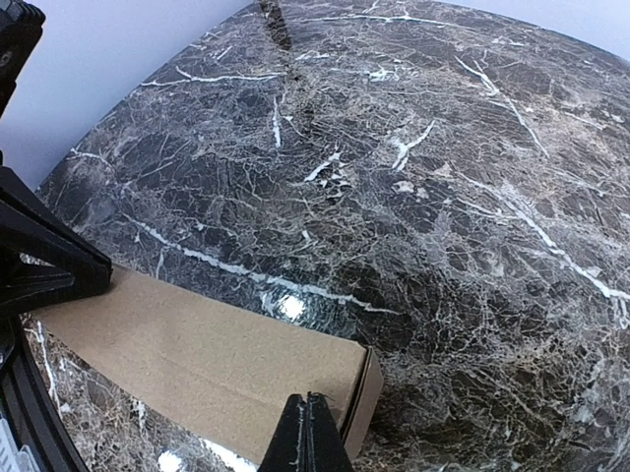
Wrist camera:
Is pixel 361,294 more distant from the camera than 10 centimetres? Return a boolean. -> True
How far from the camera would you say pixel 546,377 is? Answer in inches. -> ~6.0 inches
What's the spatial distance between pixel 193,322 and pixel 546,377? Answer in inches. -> ~7.6 inches
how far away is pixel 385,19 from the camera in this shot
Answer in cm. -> ~40.2 centimetres
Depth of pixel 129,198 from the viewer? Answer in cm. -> ~32.6 centimetres
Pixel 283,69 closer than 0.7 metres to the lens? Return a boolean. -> True
